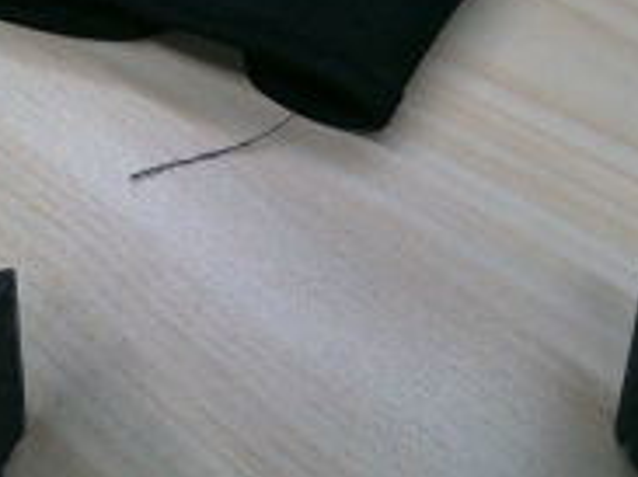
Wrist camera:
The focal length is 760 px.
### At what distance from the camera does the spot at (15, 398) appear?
91 mm.

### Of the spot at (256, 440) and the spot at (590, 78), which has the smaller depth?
The spot at (256, 440).

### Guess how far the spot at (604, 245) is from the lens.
121 mm.

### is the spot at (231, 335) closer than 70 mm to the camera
Nope.

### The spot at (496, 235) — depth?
121 mm.

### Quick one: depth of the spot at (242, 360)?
107 mm.

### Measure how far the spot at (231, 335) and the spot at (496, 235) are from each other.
44 mm.

